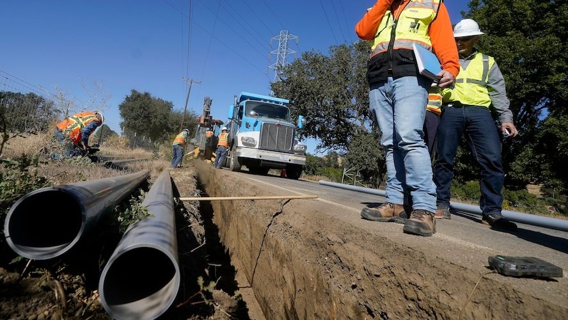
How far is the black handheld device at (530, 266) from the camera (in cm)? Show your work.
Endpoints: (488, 265), (562, 269)
Physical span ≈ 27.6 cm
Span in pixels = √((562 − 488)² + (269 − 265)²) = 74 px
Focal length ≈ 320 px
Distance from the camera = focal length × physical span ÷ span in pixels = 320 × 27.6 ÷ 74 = 119.4 cm
